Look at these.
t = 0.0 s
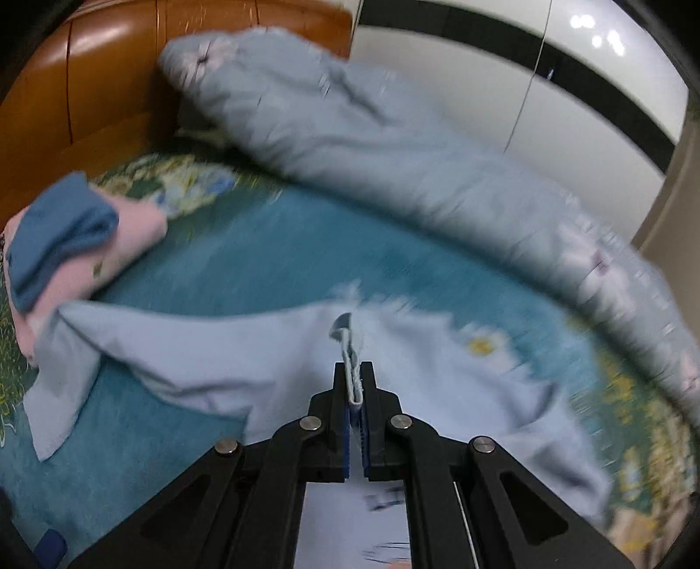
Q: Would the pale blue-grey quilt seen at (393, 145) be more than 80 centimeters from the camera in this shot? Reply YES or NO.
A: NO.
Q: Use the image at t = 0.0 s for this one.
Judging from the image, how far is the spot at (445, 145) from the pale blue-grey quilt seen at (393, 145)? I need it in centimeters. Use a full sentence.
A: The spot at (445, 145) and the pale blue-grey quilt seen at (393, 145) sit about 16.6 centimeters from each other.
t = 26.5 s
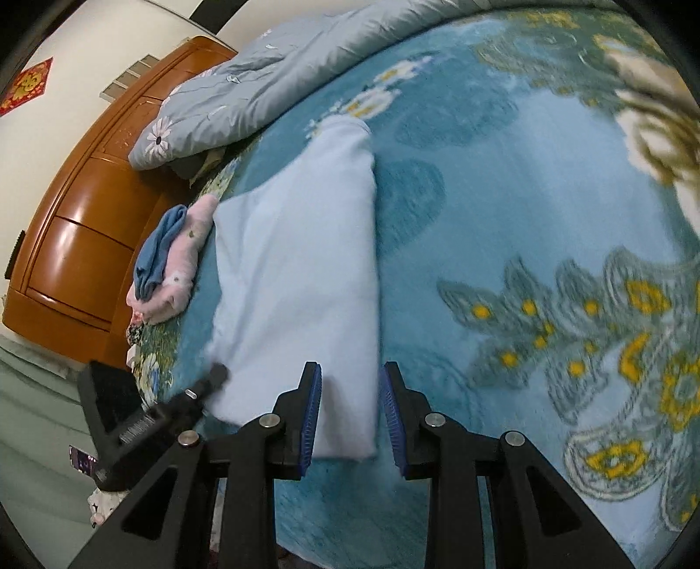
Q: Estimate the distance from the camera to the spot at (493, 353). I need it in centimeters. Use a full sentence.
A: The spot at (493, 353) has a depth from the camera of 11.1 centimeters.
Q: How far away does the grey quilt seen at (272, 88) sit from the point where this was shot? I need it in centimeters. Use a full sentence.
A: As far as I can tell, the grey quilt seen at (272, 88) is 47.4 centimeters from the camera.
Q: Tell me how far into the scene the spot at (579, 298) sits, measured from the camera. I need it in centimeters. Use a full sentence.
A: The range from the camera to the spot at (579, 298) is 9.0 centimeters.
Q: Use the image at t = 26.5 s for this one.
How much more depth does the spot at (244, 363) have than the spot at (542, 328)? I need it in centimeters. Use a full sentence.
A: Along the optical axis, the spot at (244, 363) is offset behind the spot at (542, 328) by 9.1 centimeters.
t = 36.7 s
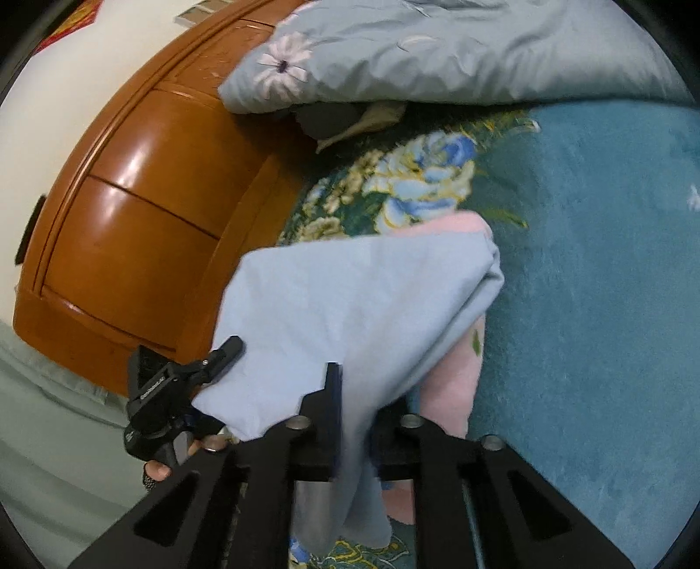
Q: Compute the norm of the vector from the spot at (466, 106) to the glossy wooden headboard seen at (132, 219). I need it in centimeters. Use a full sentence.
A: The real-world distance between the spot at (466, 106) and the glossy wooden headboard seen at (132, 219) is approximately 64.4 centimeters.
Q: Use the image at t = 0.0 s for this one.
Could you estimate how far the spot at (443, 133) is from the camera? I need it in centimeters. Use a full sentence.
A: As far as I can tell, the spot at (443, 133) is 79.1 centimeters from the camera.
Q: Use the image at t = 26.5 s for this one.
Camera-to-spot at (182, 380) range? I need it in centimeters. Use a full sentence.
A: The spot at (182, 380) is at a depth of 33.3 centimeters.
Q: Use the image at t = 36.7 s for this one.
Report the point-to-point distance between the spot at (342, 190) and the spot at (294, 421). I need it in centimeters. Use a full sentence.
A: The direct distance between the spot at (342, 190) and the spot at (294, 421) works out to 46.3 centimeters.
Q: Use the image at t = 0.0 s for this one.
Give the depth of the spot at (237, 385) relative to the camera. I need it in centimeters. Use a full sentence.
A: The spot at (237, 385) has a depth from the camera of 18.0 centimeters.
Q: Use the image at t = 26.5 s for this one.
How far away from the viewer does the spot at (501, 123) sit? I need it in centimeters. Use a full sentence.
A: The camera depth at the spot at (501, 123) is 14.5 centimeters.
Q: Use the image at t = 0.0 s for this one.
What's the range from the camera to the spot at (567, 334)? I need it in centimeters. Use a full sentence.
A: The photo places the spot at (567, 334) at a depth of 29.1 centimeters.
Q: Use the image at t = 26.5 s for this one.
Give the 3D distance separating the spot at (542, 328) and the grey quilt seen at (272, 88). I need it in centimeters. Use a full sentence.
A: distance from the spot at (542, 328) to the grey quilt seen at (272, 88) is roughly 69.9 centimeters
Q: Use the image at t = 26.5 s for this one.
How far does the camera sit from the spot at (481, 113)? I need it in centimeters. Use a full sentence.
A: The camera depth at the spot at (481, 113) is 15.9 centimeters.
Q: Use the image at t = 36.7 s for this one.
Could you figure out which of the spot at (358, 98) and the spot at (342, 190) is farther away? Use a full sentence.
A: Looking at the spot at (358, 98) and the spot at (342, 190), the one further back is the spot at (342, 190).
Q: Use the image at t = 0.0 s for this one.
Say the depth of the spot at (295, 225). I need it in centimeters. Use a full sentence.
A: Relative to the camera, the spot at (295, 225) sits at a depth of 34.8 centimeters.
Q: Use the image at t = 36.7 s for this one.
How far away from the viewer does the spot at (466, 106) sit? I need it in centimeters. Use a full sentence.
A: Along the camera's viewing axis, the spot at (466, 106) is 31.2 centimeters out.
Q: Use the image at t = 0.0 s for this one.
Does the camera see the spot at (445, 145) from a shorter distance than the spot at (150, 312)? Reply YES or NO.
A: NO.
